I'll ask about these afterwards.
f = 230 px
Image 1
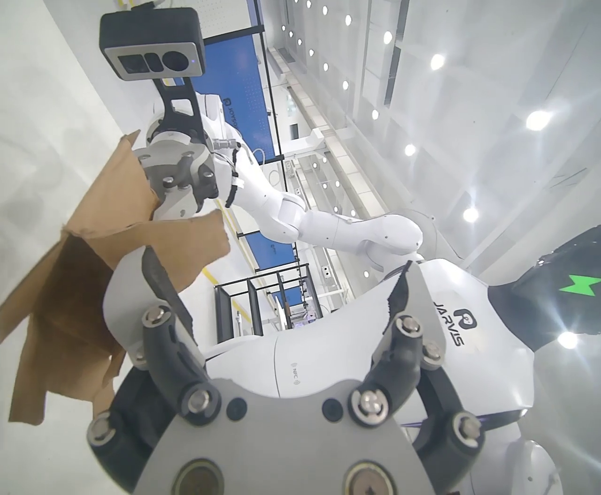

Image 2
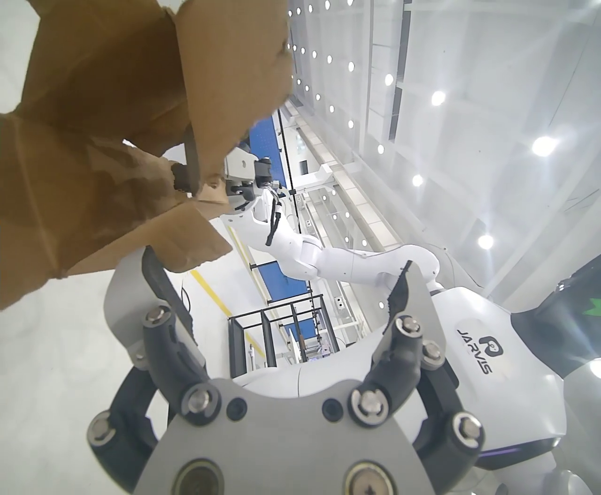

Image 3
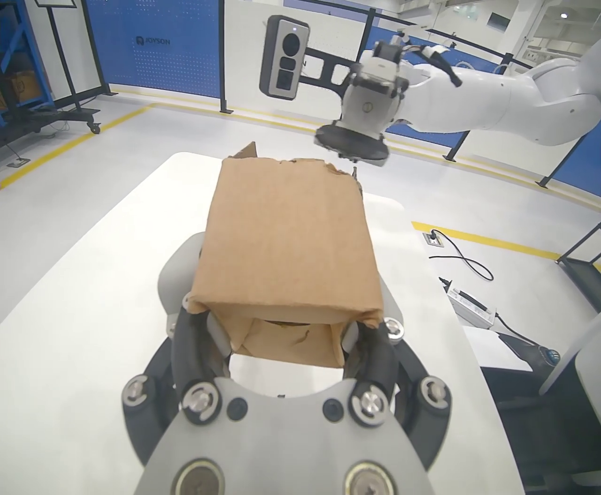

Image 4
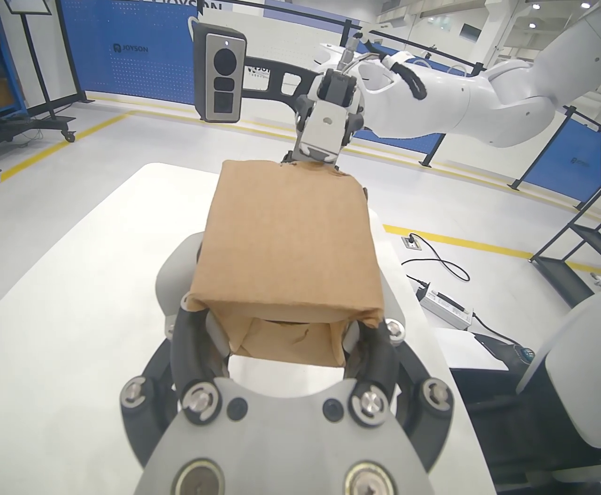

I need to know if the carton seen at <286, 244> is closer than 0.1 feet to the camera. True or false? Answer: false
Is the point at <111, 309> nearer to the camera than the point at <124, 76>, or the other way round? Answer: the point at <111, 309>
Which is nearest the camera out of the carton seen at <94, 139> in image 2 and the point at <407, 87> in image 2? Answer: the carton seen at <94, 139> in image 2
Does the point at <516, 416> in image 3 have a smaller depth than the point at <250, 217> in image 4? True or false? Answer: false
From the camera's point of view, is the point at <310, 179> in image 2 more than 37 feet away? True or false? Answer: false
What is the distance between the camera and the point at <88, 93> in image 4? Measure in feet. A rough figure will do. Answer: about 8 feet
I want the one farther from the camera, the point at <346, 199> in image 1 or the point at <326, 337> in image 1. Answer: the point at <346, 199> in image 1
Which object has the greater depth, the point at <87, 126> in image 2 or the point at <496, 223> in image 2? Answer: the point at <496, 223> in image 2
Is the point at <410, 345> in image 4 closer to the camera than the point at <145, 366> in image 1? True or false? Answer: false
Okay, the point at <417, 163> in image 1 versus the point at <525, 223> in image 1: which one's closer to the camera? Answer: the point at <525, 223> in image 1
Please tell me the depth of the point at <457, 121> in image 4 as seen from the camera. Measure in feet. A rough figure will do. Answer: about 1 foot
